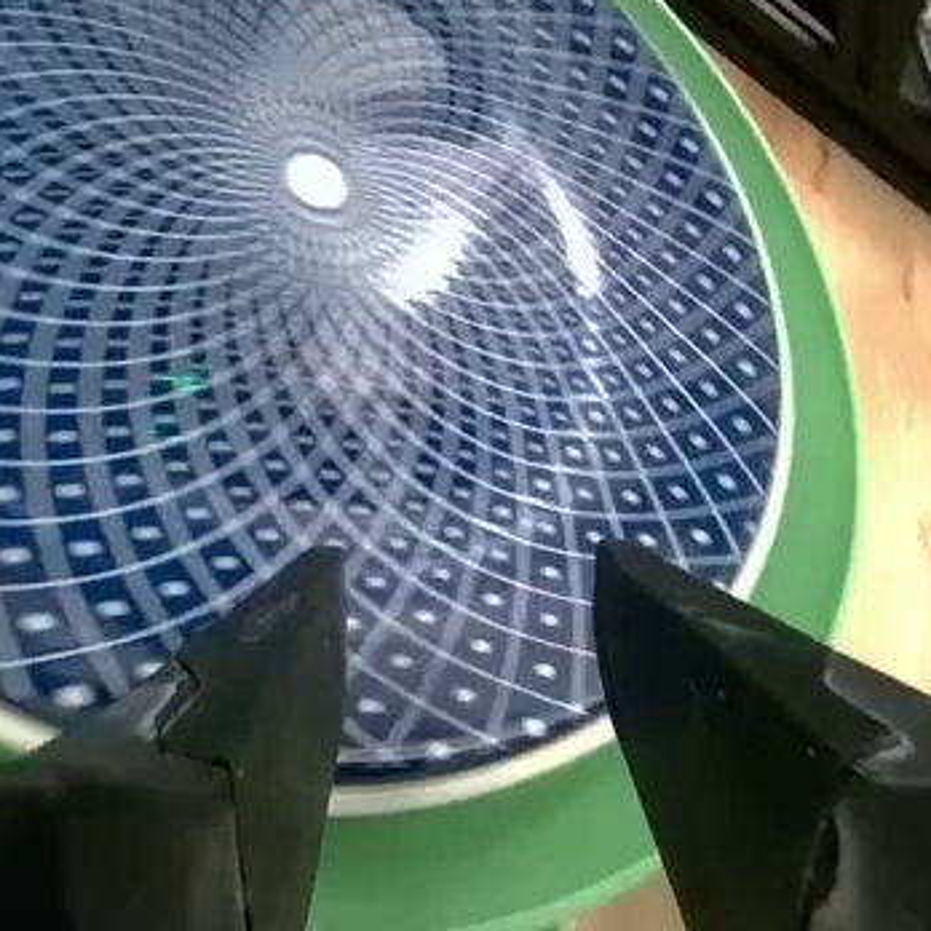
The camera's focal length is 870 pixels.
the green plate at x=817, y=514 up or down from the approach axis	down
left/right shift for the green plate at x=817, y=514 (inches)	right 3.3
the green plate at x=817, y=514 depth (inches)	7.4
